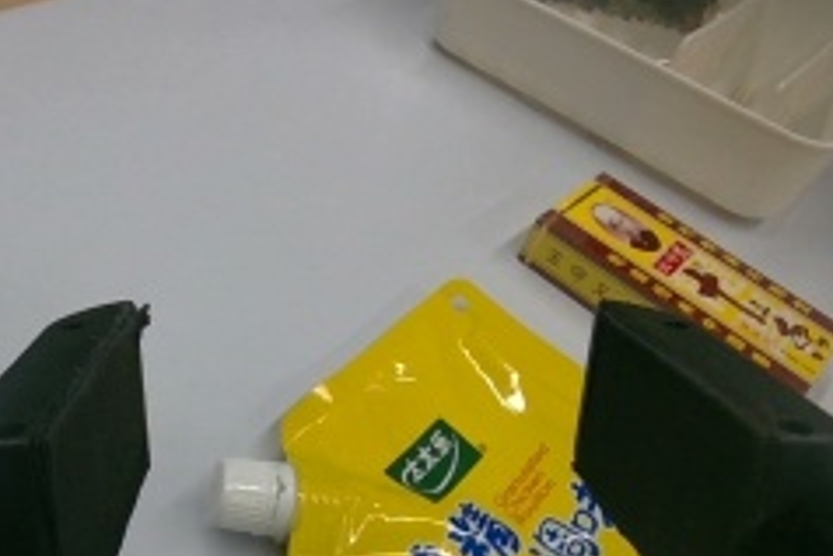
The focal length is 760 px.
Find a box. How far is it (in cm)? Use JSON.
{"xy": [614, 250], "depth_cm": 30.8}
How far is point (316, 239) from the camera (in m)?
0.312
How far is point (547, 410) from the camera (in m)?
0.263
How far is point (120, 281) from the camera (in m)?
0.275
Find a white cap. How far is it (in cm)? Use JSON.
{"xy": [260, 484], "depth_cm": 20.5}
